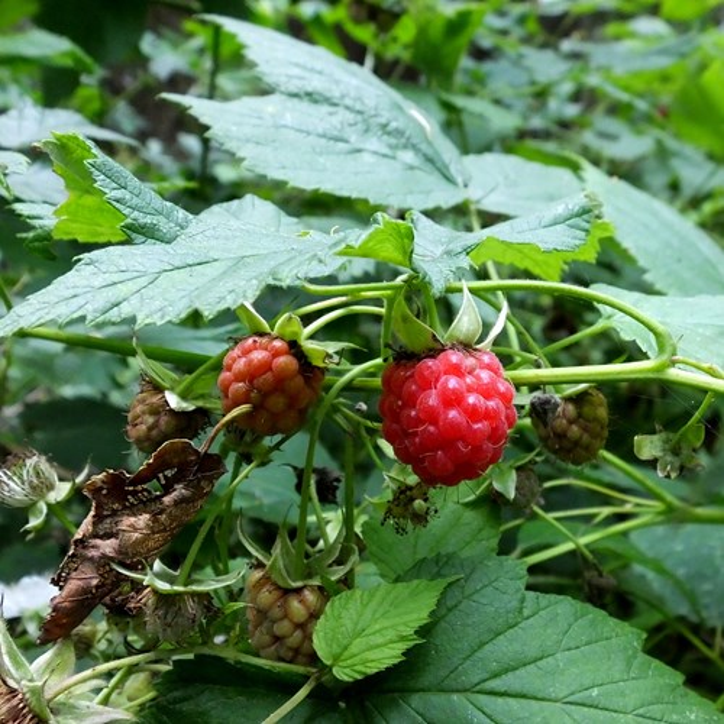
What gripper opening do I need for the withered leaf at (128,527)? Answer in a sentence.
To fit around the withered leaf at (128,527), the fingers should spread 0.5 inches.
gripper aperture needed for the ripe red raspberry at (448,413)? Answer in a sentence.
From the image, the width of the ripe red raspberry at (448,413) is estimated at 0.6 inches.
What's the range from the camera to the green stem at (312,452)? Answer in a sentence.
The distance from the camera to the green stem at (312,452) is 7.3 inches.
